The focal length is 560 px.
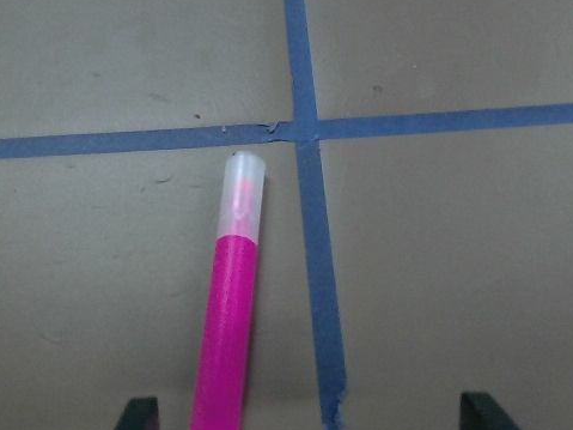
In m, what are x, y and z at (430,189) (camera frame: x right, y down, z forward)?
(0.057, -0.010, 0.222)

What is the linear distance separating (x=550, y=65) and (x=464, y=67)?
3.8 cm

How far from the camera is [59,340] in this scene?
19.6cm

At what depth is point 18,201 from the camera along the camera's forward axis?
0.722ft

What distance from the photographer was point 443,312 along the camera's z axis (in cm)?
20.1

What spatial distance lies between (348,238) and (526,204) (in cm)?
7.1

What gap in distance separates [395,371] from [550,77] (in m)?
0.149

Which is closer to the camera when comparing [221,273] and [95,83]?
[221,273]

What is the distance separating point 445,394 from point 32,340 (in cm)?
14.5

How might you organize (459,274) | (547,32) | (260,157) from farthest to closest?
(547,32) → (260,157) → (459,274)

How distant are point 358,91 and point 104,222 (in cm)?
12.0

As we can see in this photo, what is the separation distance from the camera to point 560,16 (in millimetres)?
262

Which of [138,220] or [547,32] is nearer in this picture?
[138,220]

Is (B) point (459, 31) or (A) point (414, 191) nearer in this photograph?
(A) point (414, 191)

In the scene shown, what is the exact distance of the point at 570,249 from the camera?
211 mm

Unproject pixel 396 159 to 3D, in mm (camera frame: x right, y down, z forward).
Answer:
(45, -22, 229)

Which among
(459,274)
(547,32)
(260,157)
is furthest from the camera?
(547,32)

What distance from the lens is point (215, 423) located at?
174mm

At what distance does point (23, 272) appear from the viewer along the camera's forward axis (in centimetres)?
20.7

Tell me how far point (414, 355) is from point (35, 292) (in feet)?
0.457

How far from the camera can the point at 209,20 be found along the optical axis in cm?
26.2

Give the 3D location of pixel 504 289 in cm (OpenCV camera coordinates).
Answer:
(7.9, 2.7, 20.5)

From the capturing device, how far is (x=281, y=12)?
26.4cm
